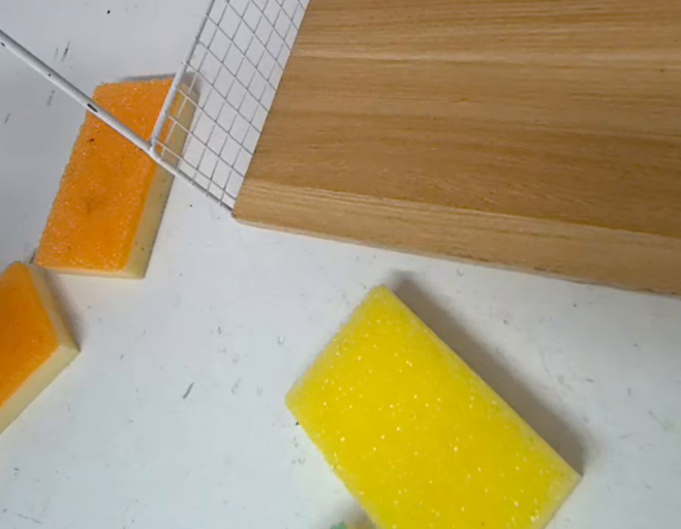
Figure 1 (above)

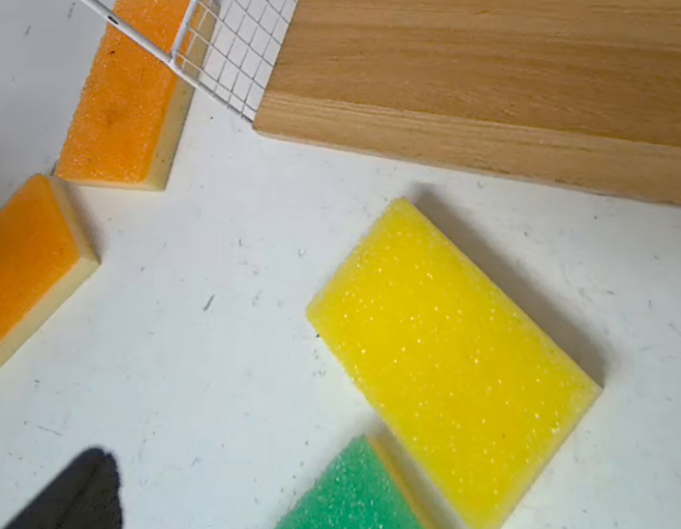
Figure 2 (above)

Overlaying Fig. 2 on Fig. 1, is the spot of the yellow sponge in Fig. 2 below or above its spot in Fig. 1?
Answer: above
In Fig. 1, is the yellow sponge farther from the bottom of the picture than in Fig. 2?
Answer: no
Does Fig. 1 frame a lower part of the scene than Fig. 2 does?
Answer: no
